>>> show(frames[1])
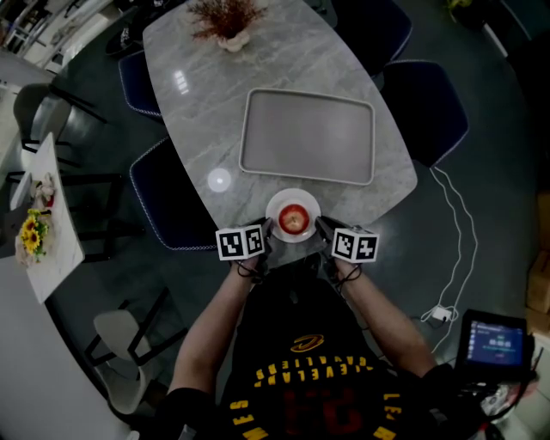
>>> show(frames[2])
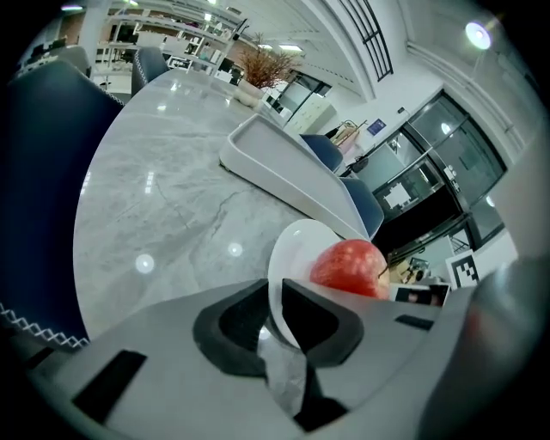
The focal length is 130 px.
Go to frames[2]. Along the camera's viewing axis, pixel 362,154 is 267 cm out.
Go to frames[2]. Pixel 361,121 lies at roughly 254 cm from the camera.
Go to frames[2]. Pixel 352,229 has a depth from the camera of 25 cm.
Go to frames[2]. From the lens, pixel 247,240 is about 13 cm away.
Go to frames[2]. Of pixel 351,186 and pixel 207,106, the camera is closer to pixel 207,106.
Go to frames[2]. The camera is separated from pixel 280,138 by 33 cm.
